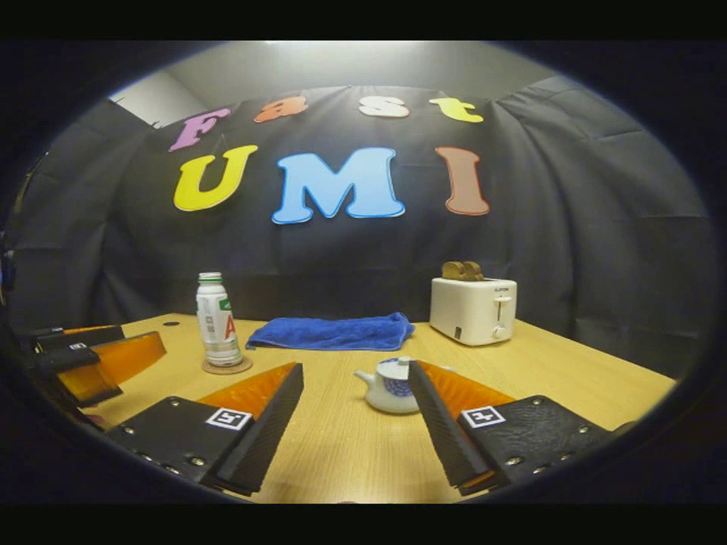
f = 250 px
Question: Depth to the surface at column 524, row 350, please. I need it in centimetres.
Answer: 38.2cm

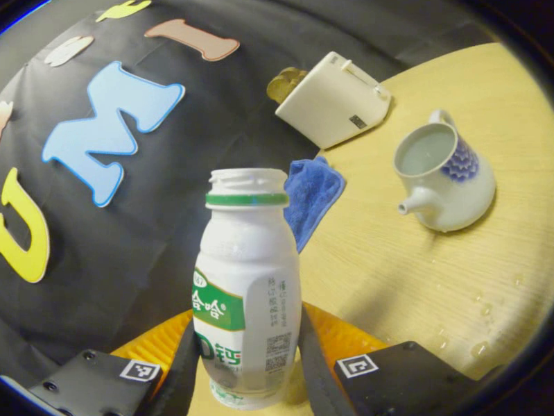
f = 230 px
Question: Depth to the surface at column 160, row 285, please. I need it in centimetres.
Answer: 43.4cm

